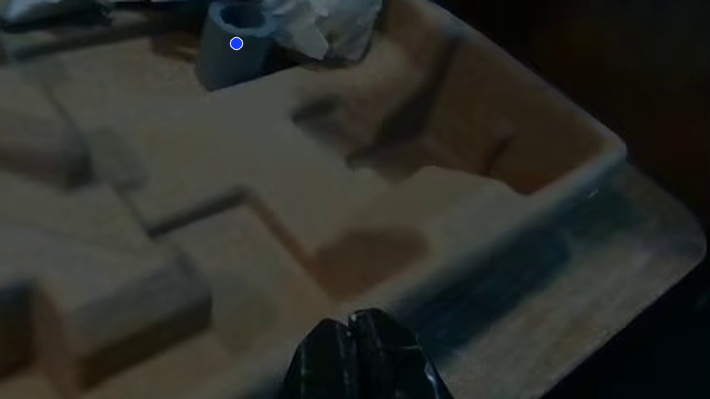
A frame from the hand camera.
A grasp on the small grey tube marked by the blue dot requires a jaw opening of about 2.7 centimeters.
